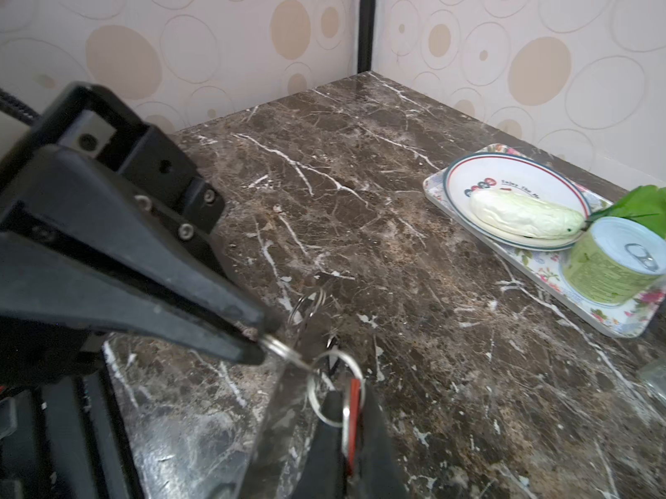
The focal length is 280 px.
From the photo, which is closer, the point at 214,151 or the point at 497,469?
the point at 497,469

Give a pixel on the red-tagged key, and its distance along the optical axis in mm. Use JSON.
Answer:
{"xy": [355, 395], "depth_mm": 83}

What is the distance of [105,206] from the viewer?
0.288 feet

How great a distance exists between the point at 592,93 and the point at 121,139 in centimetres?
65.5

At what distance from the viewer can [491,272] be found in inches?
13.14

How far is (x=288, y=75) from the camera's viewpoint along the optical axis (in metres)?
0.688

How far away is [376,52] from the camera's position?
2.470ft

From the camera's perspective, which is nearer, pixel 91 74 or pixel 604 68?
pixel 604 68

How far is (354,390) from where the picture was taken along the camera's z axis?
0.283ft

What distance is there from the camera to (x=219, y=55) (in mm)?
577

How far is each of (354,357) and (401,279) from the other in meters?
0.106

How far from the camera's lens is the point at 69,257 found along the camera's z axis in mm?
88

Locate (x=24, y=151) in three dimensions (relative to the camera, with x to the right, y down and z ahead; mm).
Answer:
(-103, -31, 101)

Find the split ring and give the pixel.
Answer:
[280,347]

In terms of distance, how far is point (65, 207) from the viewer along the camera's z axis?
0.288 feet

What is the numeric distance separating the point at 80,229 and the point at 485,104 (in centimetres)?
70.9

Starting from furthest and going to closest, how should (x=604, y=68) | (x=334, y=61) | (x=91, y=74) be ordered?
(x=334, y=61)
(x=91, y=74)
(x=604, y=68)

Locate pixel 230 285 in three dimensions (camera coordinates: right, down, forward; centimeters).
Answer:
(-3.1, 1.0, 8.8)

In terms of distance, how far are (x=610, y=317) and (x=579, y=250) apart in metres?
0.075
